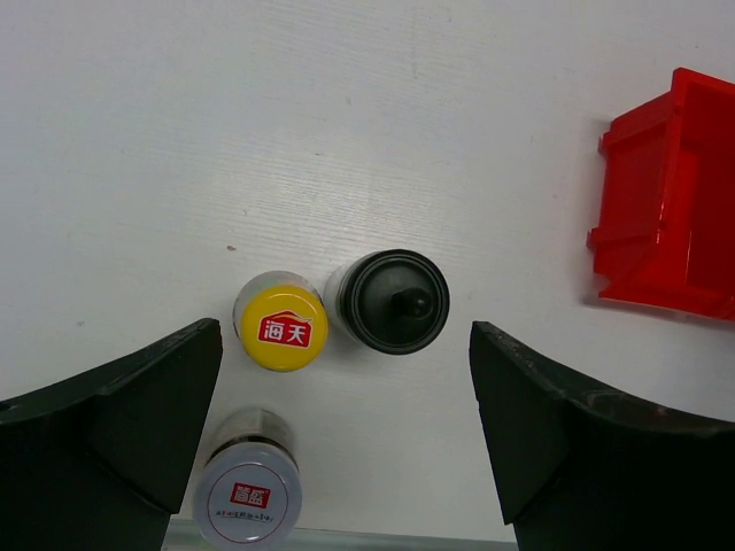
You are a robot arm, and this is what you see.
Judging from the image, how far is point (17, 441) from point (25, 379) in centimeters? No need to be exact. 32
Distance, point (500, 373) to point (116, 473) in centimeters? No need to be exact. 9
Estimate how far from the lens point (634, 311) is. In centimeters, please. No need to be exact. 41
